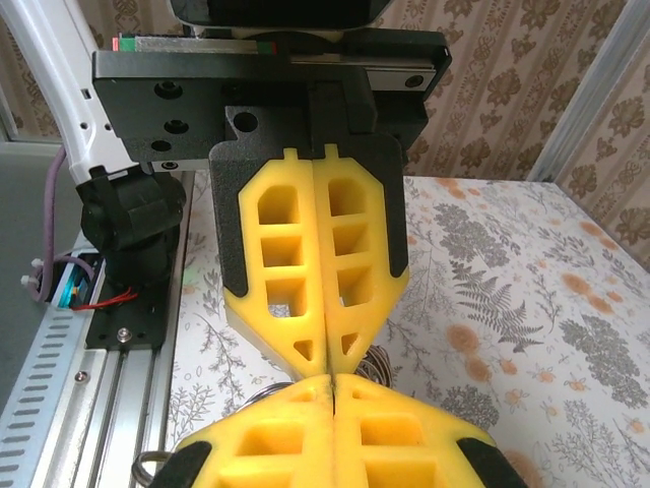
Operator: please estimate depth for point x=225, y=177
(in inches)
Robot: 3.9 inches
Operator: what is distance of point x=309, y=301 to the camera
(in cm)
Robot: 10.3 centimetres
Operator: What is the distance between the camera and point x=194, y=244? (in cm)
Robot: 51.4 centimetres
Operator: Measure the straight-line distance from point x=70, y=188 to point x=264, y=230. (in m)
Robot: 0.581 metres
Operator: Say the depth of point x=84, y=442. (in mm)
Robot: 322 millimetres
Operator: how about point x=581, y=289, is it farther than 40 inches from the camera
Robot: No
